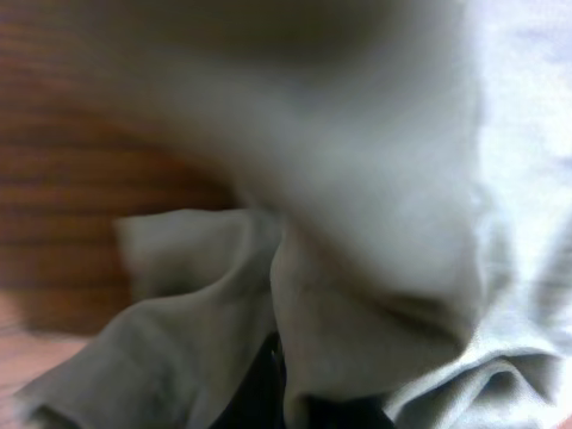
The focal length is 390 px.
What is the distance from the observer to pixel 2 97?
0.124 m

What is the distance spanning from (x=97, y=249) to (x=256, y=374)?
0.281ft

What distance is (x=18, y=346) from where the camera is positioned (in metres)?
0.126

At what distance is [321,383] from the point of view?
0.068 metres

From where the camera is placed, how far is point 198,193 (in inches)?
5.44

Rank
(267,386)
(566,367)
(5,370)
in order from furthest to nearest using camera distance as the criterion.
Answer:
(566,367), (5,370), (267,386)

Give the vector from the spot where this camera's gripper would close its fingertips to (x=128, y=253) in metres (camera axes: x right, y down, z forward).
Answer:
(-0.057, -0.021, 0.038)

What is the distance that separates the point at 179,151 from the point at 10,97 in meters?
0.054

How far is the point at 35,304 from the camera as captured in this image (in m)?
0.127

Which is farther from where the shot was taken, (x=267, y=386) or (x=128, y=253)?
(x=128, y=253)

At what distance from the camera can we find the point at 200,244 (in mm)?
133

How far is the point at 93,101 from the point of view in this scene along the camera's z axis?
0.131 meters

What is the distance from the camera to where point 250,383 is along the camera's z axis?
0.227 feet

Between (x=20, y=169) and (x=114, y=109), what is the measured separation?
0.035m

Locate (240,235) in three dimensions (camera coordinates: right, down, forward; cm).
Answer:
(-1.5, 0.7, 13.3)

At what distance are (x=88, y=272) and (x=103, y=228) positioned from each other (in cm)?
1.5

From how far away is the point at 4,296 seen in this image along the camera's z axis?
0.124m

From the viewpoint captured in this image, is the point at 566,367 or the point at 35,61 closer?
the point at 35,61

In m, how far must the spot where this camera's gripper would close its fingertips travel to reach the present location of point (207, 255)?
0.052

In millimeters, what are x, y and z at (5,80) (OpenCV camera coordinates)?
(-88, -42, 125)

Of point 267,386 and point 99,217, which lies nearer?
point 267,386

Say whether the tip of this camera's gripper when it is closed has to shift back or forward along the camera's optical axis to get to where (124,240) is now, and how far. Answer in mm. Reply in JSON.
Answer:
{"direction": "forward", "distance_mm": 38}

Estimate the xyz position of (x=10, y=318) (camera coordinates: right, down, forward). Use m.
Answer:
(-0.087, 0.033, 0.125)

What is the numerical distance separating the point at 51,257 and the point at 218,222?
0.180 ft

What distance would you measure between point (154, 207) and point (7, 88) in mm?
58

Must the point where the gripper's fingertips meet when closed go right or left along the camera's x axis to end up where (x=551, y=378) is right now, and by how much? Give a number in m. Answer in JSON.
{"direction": "right", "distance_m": 0.129}

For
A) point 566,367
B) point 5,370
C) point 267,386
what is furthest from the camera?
point 566,367
